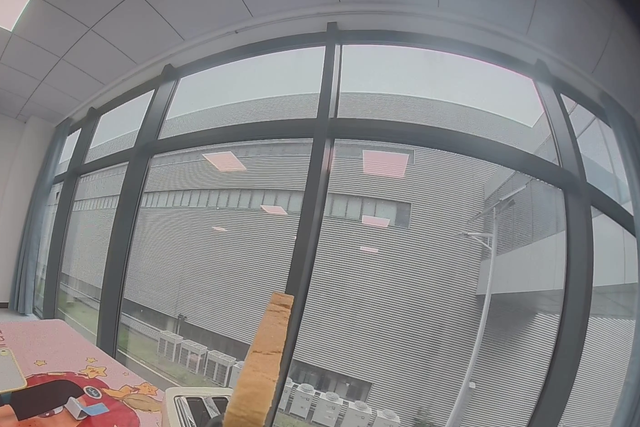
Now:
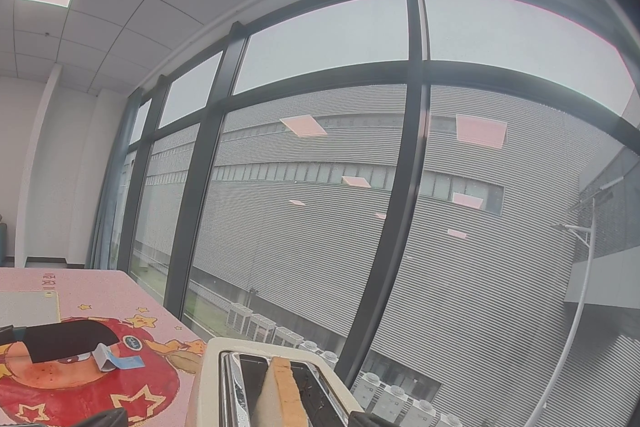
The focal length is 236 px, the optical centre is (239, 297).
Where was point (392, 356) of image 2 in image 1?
[311, 365]
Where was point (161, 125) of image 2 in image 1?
[89, 159]
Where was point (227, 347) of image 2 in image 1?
[179, 393]
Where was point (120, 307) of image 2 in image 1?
[72, 360]
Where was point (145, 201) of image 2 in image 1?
[71, 234]
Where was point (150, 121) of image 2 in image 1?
[78, 153]
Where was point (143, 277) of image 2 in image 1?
[70, 312]
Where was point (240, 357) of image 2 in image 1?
[187, 398]
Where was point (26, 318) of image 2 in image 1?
out of view
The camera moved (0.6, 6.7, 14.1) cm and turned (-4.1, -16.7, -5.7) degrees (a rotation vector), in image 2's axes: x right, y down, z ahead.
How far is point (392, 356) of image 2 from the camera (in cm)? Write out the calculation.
Same point in image 1: (311, 365)
Lens distortion: too large to triangulate
Depth by eye ≈ 86.5 cm
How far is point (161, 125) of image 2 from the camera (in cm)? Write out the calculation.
Same point in image 1: (89, 159)
Lens distortion: too large to triangulate
Depth by eye ≈ 242.1 cm
